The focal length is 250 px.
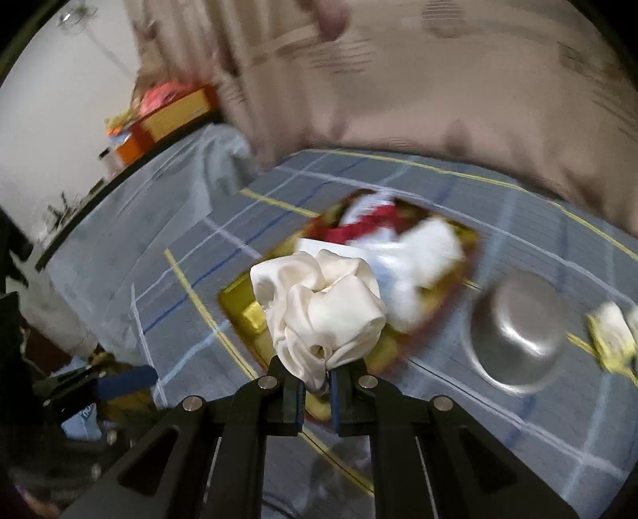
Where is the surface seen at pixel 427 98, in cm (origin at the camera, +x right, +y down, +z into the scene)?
(19.5, -30.6, 32.1)

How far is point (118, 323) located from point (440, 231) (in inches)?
41.64

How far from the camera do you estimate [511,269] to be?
225 mm

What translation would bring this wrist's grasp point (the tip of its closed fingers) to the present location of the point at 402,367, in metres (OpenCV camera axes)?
(0.075, 0.049, 0.069)

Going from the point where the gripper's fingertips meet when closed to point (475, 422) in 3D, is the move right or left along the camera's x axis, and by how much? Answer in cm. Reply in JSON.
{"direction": "right", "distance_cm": 4.8}

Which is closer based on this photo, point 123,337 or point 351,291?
point 351,291

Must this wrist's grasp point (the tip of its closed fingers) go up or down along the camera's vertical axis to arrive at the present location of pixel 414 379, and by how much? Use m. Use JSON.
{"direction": "down", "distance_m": 0.058}

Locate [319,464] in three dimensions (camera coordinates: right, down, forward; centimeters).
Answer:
(0.2, 15.7, 15.3)

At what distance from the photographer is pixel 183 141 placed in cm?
72.0

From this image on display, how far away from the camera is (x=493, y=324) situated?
16.7 cm

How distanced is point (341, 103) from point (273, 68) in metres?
0.21

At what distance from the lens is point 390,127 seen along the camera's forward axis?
0.42 meters

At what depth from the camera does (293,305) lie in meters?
0.10

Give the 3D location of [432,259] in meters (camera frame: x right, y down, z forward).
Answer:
(0.114, -0.012, 0.223)

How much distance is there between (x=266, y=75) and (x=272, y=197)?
34.3 cm

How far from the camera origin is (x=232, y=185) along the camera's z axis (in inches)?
35.23

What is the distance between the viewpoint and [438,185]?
1.181ft

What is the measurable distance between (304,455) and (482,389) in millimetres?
162

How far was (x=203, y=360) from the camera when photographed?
0.25 meters

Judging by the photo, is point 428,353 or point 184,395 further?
point 184,395

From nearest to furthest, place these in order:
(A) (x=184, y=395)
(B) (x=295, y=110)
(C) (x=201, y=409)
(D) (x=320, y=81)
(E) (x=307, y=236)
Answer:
(C) (x=201, y=409), (A) (x=184, y=395), (E) (x=307, y=236), (D) (x=320, y=81), (B) (x=295, y=110)

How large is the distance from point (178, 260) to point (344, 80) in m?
0.51

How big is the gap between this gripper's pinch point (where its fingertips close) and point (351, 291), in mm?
44

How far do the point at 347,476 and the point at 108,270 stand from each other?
38.36 inches

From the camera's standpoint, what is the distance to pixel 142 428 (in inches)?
3.49

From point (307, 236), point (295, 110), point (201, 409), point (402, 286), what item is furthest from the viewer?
point (295, 110)

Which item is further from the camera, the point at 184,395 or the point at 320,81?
the point at 320,81
